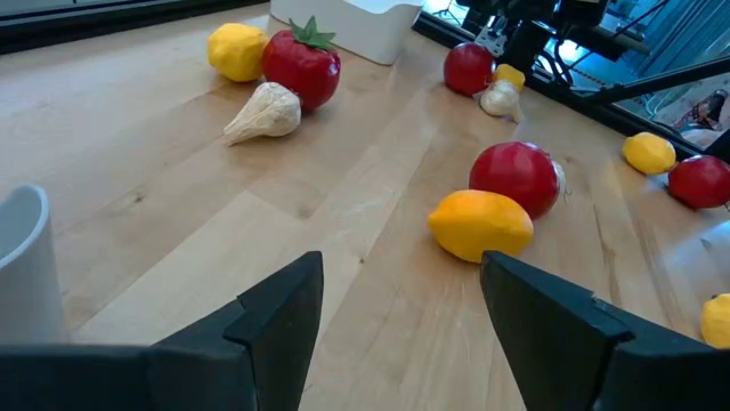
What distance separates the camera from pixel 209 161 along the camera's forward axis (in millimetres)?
257

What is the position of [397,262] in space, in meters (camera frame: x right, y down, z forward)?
(0.020, 0.035, 0.249)

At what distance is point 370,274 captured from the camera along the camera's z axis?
0.764 ft

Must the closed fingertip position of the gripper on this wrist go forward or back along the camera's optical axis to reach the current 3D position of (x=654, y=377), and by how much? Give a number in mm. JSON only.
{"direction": "back", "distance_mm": 61}

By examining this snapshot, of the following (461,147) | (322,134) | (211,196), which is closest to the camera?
(211,196)

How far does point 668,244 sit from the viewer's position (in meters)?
0.39

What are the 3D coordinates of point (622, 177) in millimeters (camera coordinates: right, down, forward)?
(336, -42, 485)

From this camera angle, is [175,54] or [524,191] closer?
[524,191]

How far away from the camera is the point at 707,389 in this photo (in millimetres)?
42

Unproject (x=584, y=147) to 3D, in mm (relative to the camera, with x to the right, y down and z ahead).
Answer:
(304, -86, 516)

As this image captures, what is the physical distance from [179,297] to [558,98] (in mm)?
665

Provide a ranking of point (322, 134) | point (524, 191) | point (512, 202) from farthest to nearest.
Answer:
point (322, 134) > point (524, 191) > point (512, 202)

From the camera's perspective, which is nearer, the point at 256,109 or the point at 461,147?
the point at 256,109

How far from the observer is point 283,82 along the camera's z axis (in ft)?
1.02

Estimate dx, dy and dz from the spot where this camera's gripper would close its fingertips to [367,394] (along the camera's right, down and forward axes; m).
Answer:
(-0.010, 0.072, 0.071)

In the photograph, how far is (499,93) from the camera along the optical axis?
1.552 feet

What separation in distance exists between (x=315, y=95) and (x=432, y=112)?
0.545 feet

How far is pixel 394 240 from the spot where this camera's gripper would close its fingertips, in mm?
152

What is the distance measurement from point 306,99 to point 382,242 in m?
0.15

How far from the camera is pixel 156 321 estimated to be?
0.17 meters

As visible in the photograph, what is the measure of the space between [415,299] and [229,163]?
6.27 inches

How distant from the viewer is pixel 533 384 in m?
0.08

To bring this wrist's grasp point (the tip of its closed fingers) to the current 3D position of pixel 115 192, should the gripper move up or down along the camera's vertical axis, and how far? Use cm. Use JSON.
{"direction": "up", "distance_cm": 2.9}

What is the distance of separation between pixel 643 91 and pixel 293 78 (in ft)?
1.94

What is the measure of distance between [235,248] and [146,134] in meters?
0.12

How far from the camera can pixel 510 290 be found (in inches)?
3.43

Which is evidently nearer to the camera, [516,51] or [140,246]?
[140,246]
